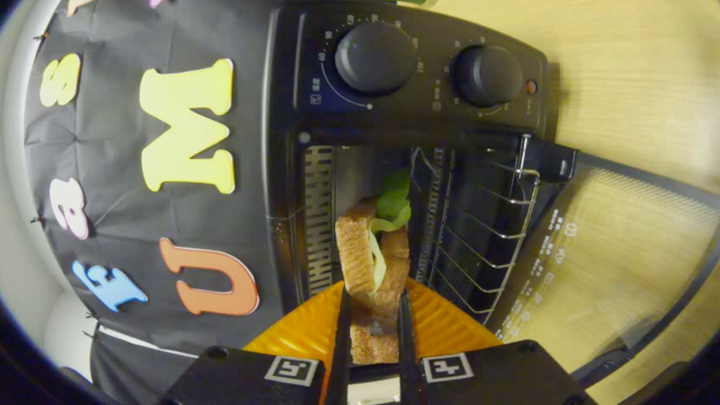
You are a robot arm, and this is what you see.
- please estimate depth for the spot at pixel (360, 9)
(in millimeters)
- 85 millimeters
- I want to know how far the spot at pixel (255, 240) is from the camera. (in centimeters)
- 66.0 centimeters
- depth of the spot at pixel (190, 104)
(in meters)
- 0.541 meters
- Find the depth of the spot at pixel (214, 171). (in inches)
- 23.7 inches
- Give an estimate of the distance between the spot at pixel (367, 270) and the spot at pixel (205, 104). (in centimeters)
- 63.9 centimeters
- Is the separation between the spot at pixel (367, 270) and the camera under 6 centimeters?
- no
